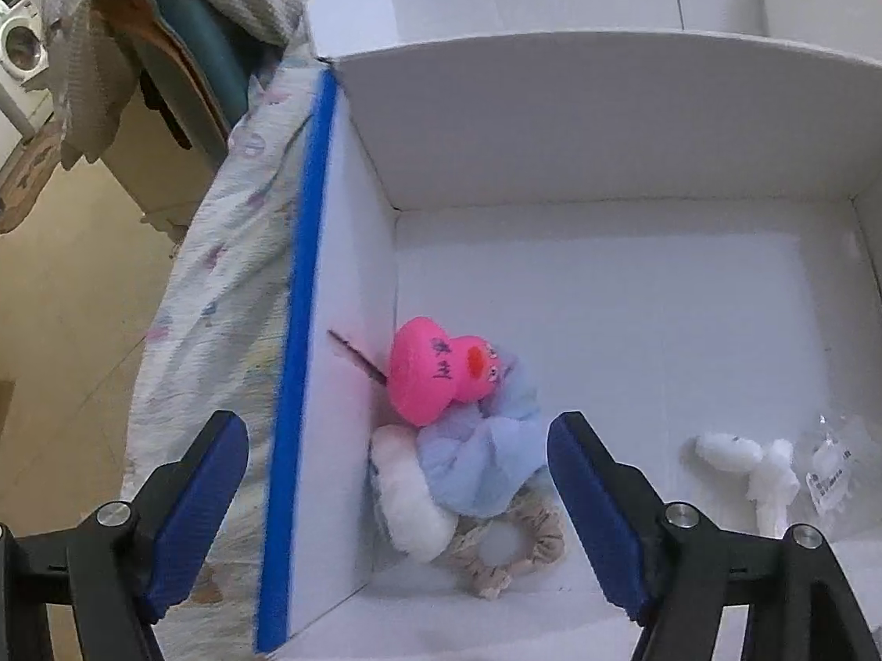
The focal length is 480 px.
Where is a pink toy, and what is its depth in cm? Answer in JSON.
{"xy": [442, 373], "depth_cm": 18.5}
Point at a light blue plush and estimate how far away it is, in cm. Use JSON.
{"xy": [482, 451], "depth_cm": 17.8}
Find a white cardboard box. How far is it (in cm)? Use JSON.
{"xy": [638, 130], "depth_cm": 20.8}
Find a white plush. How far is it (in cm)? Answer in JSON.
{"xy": [755, 466], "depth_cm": 17.1}
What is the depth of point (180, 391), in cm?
28.8
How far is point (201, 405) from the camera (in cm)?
28.2
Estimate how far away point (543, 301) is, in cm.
25.1
